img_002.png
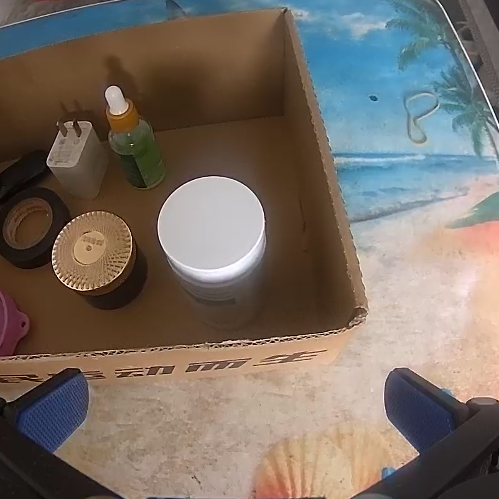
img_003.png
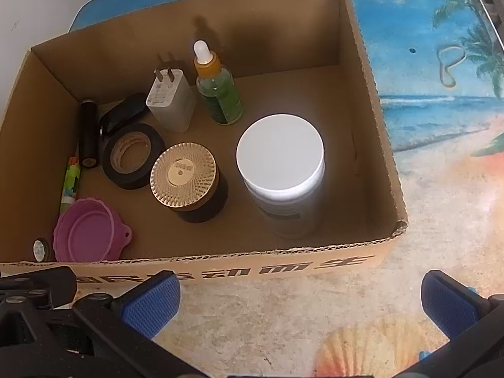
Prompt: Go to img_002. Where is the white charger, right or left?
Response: left

